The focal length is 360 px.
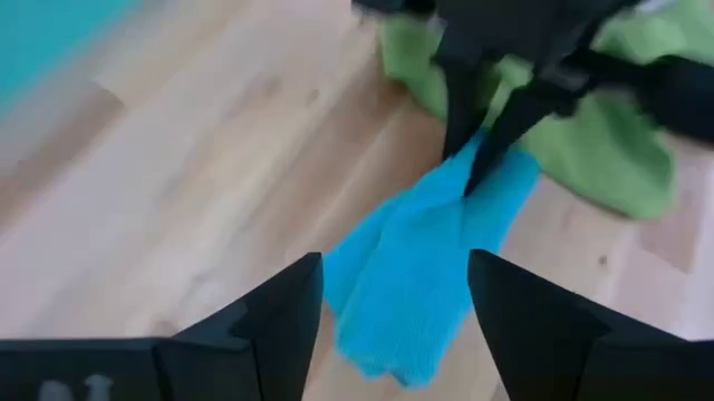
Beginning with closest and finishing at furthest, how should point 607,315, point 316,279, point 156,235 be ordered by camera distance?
point 607,315
point 316,279
point 156,235

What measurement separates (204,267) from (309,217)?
0.063 m

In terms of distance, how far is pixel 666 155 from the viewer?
0.265 meters

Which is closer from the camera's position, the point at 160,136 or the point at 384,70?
the point at 160,136

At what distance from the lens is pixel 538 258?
22.7 cm

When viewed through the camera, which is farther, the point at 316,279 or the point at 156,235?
the point at 156,235

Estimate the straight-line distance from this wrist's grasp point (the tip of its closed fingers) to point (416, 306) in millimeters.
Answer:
78

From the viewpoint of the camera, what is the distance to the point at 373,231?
201mm

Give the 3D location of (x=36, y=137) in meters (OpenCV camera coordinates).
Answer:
(-0.186, -0.038, 0.205)

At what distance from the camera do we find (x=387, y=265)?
7.30 inches

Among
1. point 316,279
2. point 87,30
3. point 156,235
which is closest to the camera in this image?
point 316,279

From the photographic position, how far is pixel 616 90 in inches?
6.87

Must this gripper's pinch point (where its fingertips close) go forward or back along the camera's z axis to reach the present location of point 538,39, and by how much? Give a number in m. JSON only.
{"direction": "forward", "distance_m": 0.022}

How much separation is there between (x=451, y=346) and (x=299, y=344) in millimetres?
145

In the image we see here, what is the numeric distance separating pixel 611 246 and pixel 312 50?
0.244 metres

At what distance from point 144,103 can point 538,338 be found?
244 mm

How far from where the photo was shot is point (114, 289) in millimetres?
184

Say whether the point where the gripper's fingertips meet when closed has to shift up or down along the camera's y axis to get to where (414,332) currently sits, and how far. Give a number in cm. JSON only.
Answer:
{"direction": "down", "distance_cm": 4.2}

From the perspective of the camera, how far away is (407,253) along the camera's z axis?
7.44 inches

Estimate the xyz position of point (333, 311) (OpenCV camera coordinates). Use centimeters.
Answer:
(-1.4, 5.7, 19.2)

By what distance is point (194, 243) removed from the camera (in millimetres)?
198

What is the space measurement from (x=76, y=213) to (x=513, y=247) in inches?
10.00

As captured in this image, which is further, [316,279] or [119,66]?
[119,66]

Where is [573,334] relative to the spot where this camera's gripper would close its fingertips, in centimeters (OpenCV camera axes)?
(2.6, 0.3, -4.9)

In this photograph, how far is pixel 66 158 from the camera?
0.203 metres

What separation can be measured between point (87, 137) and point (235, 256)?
11.4 centimetres

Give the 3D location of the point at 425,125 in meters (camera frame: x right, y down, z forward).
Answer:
(0.045, -0.054, 0.248)
